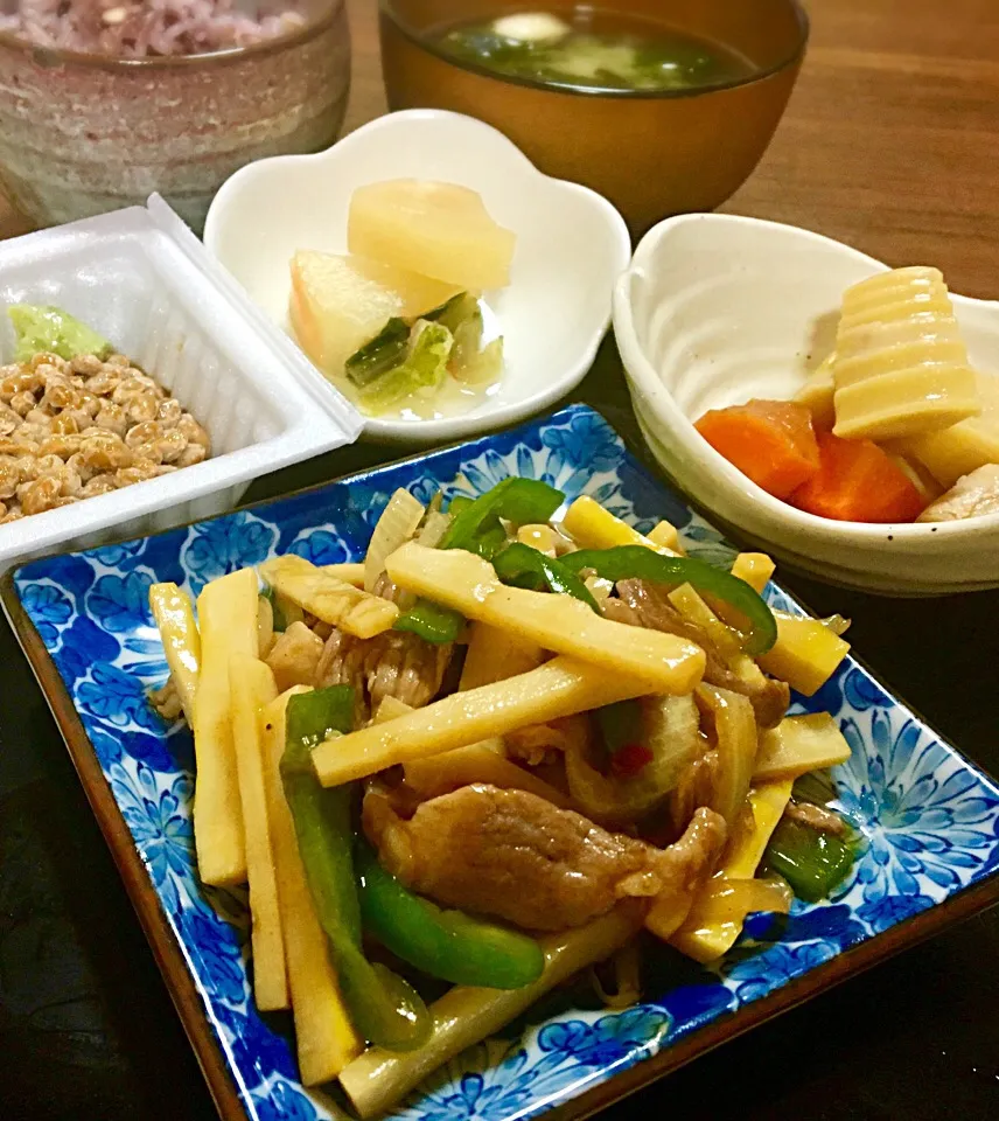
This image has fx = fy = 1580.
**Question:** Tell me which of the white flower-shaped dish at <512, 197> and the carrot chunk at <858, 485> sits nearer to the lens.
1) the carrot chunk
2) the white flower-shaped dish
**Answer:** 1

**Question:** For the pickled greens at <410, 368>, is its width over 3.1 cm?
1) Yes
2) No
**Answer:** 2

**Question:** In this picture, how far from the camera is the stir-fried dish at <495, 770>?
1) 56 cm
2) 113 cm
3) 28 cm
4) 14 cm
**Answer:** 3

